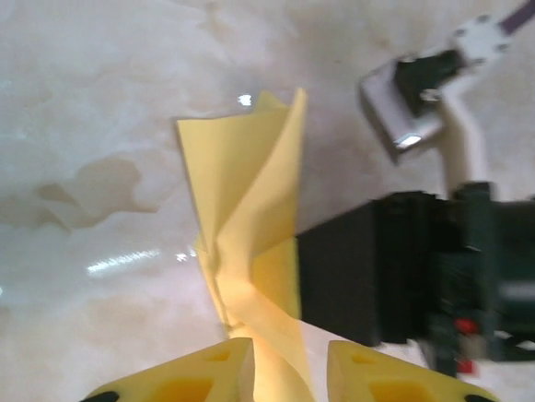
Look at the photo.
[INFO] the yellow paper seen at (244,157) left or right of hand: Left.
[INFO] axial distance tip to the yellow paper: 11.5cm.
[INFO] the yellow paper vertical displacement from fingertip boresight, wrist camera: 2.1cm up.
